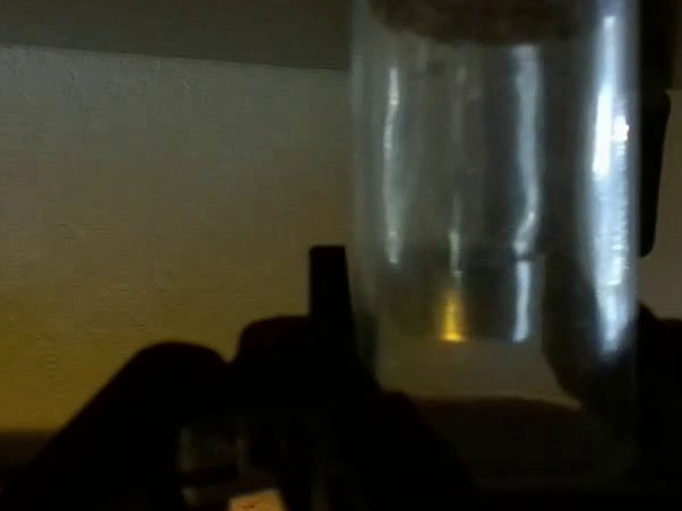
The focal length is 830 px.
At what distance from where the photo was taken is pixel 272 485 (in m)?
0.125

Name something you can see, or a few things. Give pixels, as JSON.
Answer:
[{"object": "shaker", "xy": [493, 145]}]

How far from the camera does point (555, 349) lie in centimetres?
11.9

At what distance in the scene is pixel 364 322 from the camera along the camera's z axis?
0.417 ft

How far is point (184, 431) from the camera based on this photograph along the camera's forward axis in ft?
0.356
